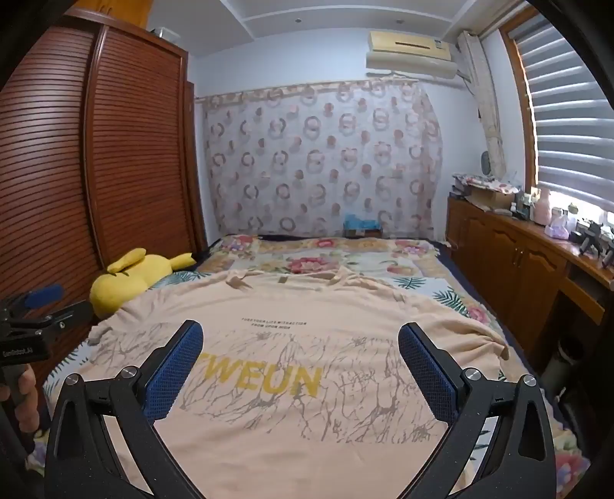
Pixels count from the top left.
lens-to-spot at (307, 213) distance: 2.2 meters
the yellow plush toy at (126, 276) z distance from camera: 0.7 meters
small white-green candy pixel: Can't see any small white-green candy
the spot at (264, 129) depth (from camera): 2.0 meters
